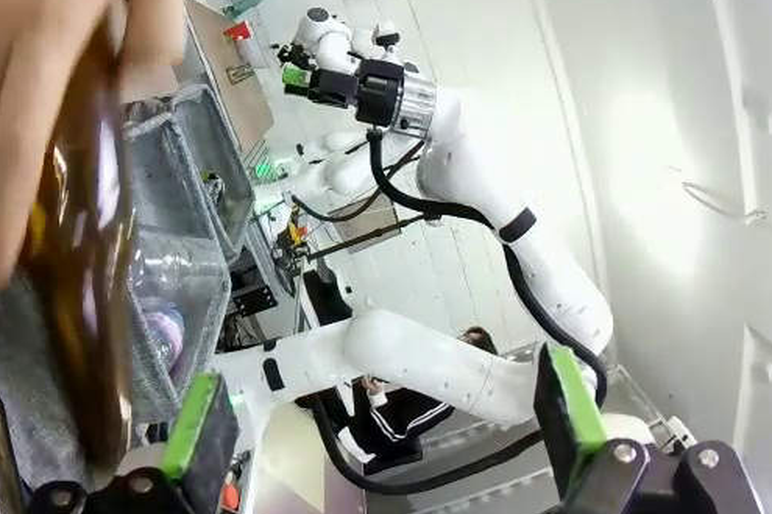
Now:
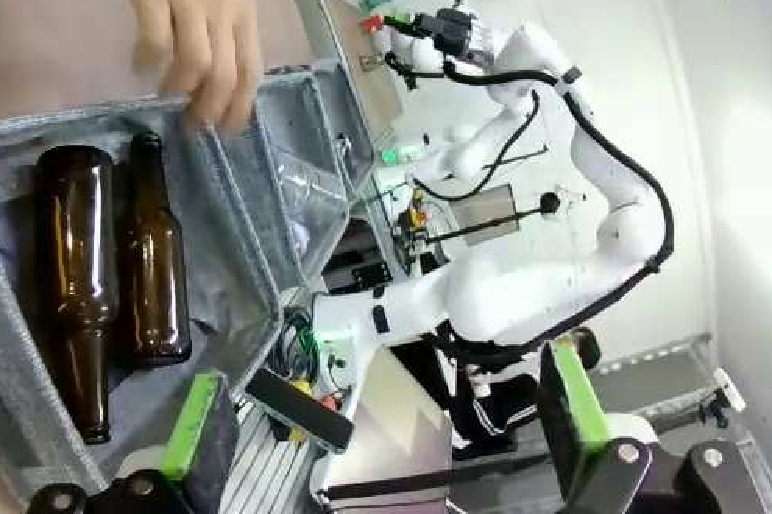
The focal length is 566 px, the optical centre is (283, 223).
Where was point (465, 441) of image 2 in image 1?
[369, 455]
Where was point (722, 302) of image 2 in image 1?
[616, 287]
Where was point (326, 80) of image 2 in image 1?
[191, 109]
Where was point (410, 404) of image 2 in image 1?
[315, 453]
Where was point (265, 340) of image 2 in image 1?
out of view
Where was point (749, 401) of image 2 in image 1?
[655, 380]
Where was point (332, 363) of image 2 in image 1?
hidden
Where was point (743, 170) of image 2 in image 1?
[631, 157]
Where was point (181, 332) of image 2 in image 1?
out of view
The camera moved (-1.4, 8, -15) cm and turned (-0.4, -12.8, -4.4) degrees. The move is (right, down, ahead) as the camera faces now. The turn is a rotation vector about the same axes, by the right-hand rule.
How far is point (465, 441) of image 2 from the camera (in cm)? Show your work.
Match in image 1: (369, 455)
Lens distortion: too large to triangulate
Depth ≈ 268.3 cm
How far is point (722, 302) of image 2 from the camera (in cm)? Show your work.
Match in image 1: (616, 287)
Lens distortion: too large to triangulate
Depth ≈ 292.4 cm
